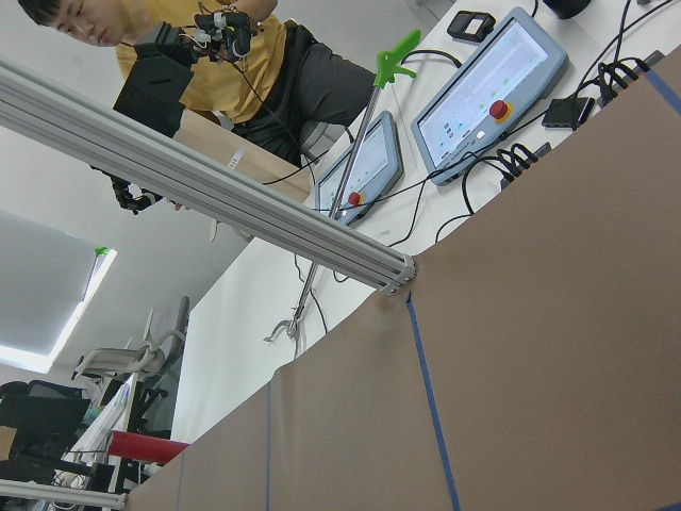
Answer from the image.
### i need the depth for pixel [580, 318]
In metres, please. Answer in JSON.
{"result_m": 0.50}

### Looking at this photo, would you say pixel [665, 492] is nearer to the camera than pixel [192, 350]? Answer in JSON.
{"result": true}

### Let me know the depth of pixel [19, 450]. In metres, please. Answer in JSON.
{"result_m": 2.02}

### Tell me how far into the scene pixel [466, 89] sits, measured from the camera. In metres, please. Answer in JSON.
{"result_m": 0.93}

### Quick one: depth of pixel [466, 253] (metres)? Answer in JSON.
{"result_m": 0.66}

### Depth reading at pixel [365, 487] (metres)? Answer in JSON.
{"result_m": 0.66}

